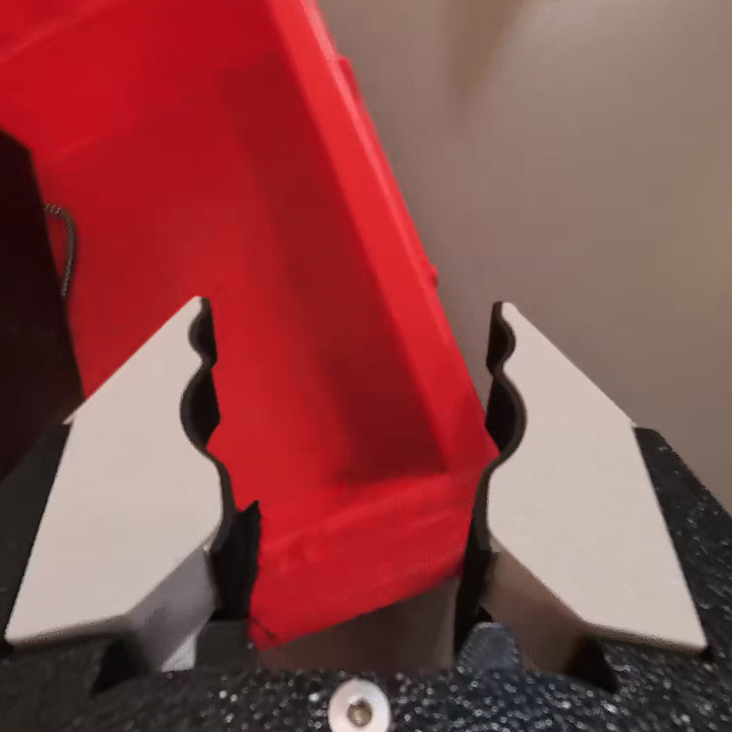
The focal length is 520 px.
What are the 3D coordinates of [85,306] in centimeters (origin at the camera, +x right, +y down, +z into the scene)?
(-12.4, -2.6, 22.5)

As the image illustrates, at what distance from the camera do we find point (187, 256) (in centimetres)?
22.0

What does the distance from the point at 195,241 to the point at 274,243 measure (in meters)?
0.036

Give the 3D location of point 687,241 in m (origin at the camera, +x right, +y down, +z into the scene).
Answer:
(0.117, -0.046, 0.192)

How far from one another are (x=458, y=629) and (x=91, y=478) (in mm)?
152

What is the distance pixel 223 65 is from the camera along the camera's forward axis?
0.219 metres

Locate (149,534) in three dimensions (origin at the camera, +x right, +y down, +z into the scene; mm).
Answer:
(-30, 23, 71)

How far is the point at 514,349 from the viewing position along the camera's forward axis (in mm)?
112

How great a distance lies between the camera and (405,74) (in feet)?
0.704

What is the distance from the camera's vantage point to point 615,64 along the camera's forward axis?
0.663 ft

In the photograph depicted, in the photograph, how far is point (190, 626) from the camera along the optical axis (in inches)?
2.77

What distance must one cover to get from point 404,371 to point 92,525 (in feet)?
0.463

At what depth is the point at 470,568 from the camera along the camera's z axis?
0.262ft

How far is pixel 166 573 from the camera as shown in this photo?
6.6 centimetres

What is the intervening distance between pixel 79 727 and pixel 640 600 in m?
0.063

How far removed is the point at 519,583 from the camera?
70mm
